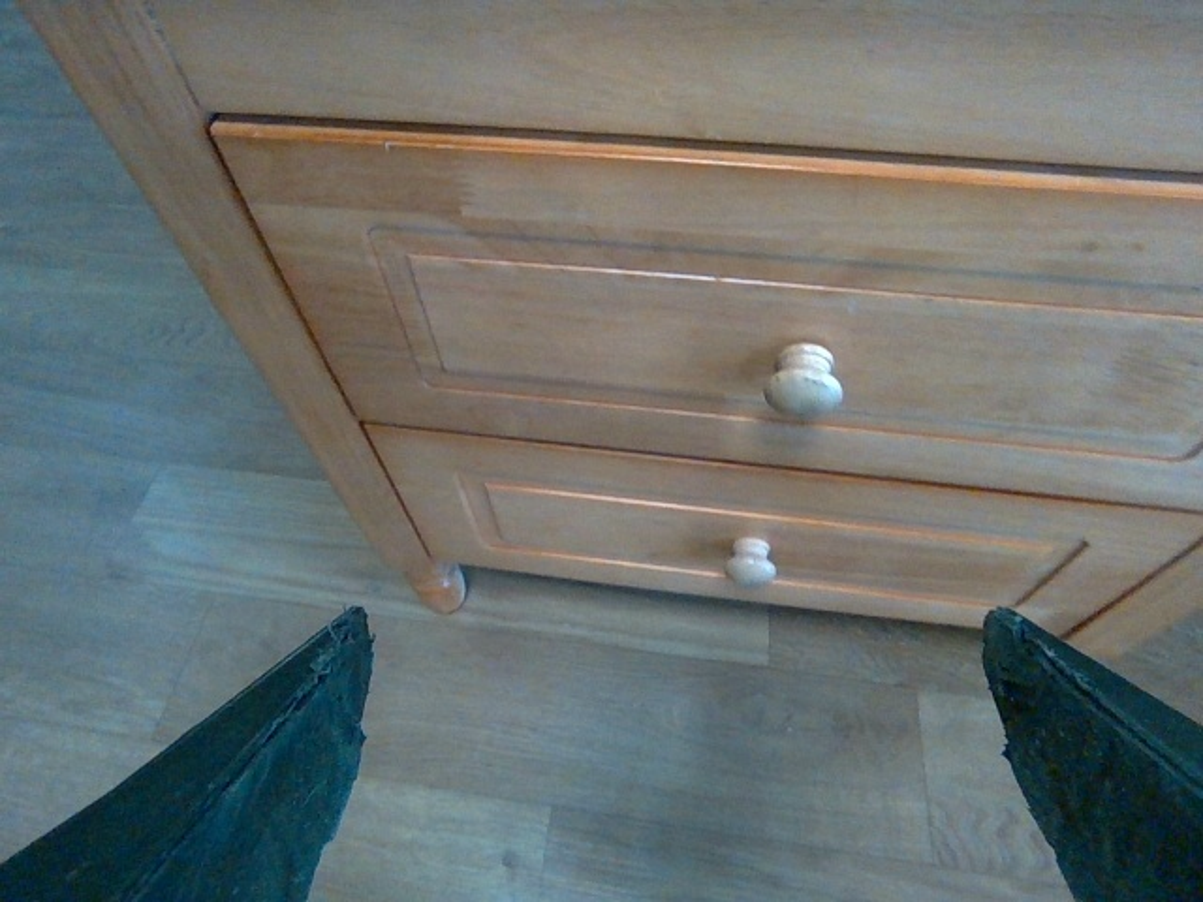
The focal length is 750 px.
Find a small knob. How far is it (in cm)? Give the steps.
Position in the image: (750, 560)
Endpoints: (750, 536), (750, 587)
Size in the image = 587 − 536 = 51 px
Physical size ≈ 2.5 cm
Depth = focal length × physical size / size in the image = 750 × 2.5 / 51 = 36.8 cm
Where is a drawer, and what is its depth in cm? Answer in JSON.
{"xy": [621, 329], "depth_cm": 25.6}
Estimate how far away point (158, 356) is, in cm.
71.3
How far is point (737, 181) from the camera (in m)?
0.20
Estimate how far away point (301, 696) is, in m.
0.08
